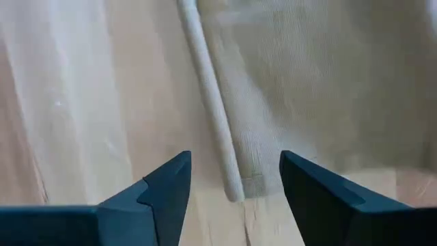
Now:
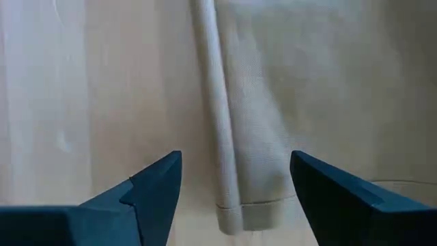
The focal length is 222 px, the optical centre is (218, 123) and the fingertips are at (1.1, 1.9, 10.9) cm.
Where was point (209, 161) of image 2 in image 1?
[214, 146]
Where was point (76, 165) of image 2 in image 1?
[119, 159]
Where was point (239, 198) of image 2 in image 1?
[239, 176]
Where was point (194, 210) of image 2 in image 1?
[207, 184]
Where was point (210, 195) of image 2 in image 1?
[218, 172]
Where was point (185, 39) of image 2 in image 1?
[184, 55]
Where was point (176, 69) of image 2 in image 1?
[181, 79]
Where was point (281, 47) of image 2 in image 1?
[260, 50]
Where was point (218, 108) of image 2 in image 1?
[216, 113]
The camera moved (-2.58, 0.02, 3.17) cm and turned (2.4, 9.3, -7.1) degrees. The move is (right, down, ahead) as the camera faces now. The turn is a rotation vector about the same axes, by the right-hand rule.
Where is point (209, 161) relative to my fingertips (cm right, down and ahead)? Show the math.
Match in image 1: (214, 146)
Lens distortion: small
Corrected for the turn = (214, 146) rotated by (-2.4, -9.3, 7.1) degrees = (174, 153)
Shift in x = 174 − 209 = -35 px
Pixels from centre = 174 − 218 = -44 px
Depth = (focal length × move right − pixels from centre × move ahead) / shift = (222 × (-2.58) − (-44) × 3.17) / (-35) = (-572.76 − (-139.48)) / (-35) = -433.28 / (-35) = 12.4 cm
Right of the camera = (x − centre x) × depth / focal length = (209 − 218) × 12.4 / 222 = -0.5 cm
Down from the camera = (y − centre y) × depth / focal length = (161 − 123) × 12.4 / 222 = 2.1 cm
From the fingertips = (right, down, depth) − fingertips = (-0.5, 2.1, 12.4) − (1.1, 1.9, 10.9) = (-1.6, 0.2, 1.5) cm
If I closed now, would that point be between the fingertips? maybe
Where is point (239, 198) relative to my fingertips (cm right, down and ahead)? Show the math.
Match in image 1: (239, 176)
Lens distortion: small
Corrected for the turn = (239, 176) rotated by (-2.4, -9.3, 7.1) degrees = (196, 186)
Shift in x = 196 − 239 = -43 px
Pixels from centre = 196 − 218 = -22 px
Depth = (focal length × move right − pixels from centre × move ahead) / shift = (222 × (-2.58) − (-22) × 3.17) / (-43) = (-572.76 − (-69.74)) / (-43) = -503.02 / (-43) = 11.7 cm
Right of the camera = (x − centre x) × depth / focal length = (239 − 218) × 11.7 / 222 = 1.1 cm
Down from the camera = (y − centre y) × depth / focal length = (198 − 123) × 11.7 / 222 = 4.0 cm
From the fingertips = (right, down, depth) − fingertips = (1.1, 4.0, 11.7) − (1.1, 1.9, 10.9) = (0.0, 2.1, 0.8) cm
If I closed now, would that point be between the fingertips? no
